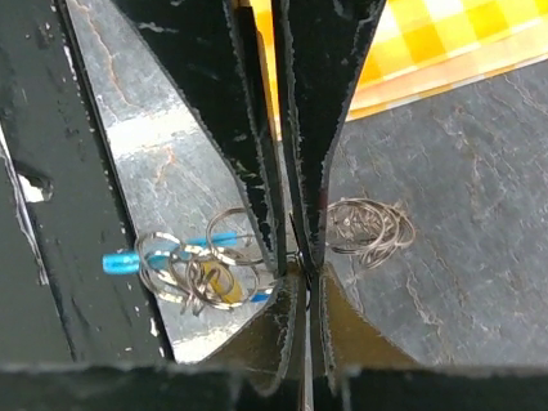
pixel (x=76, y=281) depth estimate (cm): 36.5
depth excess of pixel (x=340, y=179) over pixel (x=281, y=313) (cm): 26.3
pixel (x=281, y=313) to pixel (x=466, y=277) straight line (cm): 29.2
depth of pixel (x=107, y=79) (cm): 37.6
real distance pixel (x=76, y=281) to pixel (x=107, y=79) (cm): 14.7
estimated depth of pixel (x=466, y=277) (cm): 35.8
